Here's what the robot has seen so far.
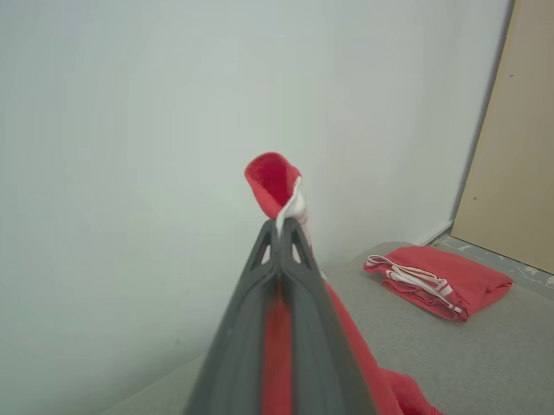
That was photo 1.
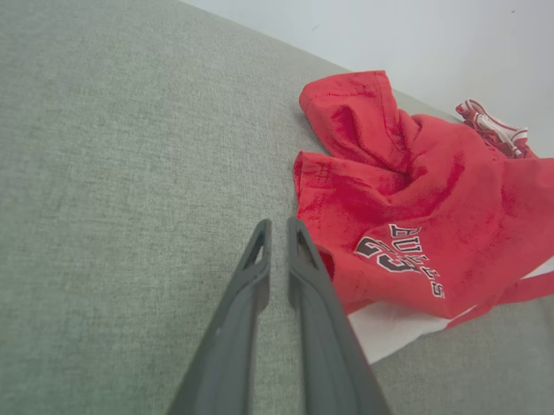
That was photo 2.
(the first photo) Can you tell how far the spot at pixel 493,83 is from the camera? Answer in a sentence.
The range from the camera to the spot at pixel 493,83 is 42.8 inches.
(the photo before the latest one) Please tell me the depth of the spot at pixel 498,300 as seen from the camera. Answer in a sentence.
Seen from the camera, the spot at pixel 498,300 lies at a depth of 18.2 inches.
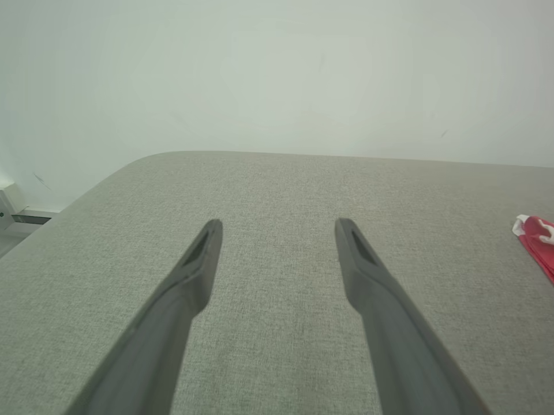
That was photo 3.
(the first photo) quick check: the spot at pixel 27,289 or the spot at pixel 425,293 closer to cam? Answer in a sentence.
Between the spot at pixel 27,289 and the spot at pixel 425,293, the one more in the foreground is the spot at pixel 27,289.
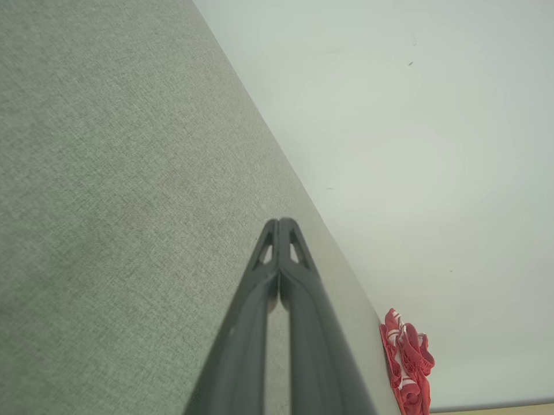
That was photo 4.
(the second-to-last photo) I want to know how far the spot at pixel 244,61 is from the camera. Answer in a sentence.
The spot at pixel 244,61 appears at a camera distance of 23.5 inches.
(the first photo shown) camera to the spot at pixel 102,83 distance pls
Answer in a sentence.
The depth of the spot at pixel 102,83 is 13.0 inches.
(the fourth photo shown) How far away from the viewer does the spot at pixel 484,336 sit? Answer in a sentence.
The image puts the spot at pixel 484,336 at a depth of 36.0 inches.
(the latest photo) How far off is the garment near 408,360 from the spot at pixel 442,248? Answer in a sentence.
The straight-line distance between the spot at pixel 442,248 and the garment near 408,360 is 12.7 inches.
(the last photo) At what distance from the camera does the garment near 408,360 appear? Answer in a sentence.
The camera sees the garment near 408,360 at a depth of 23.0 inches.
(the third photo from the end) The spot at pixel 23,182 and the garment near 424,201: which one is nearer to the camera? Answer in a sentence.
When the spot at pixel 23,182 and the garment near 424,201 are compared by distance to the camera, the closer is the spot at pixel 23,182.
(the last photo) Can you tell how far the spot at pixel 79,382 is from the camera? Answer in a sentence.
The spot at pixel 79,382 lies at roughly 5.2 inches from the camera.
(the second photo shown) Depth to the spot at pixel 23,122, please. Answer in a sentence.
The spot at pixel 23,122 lies at roughly 5.4 inches from the camera.
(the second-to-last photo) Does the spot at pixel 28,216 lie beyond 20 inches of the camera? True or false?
True
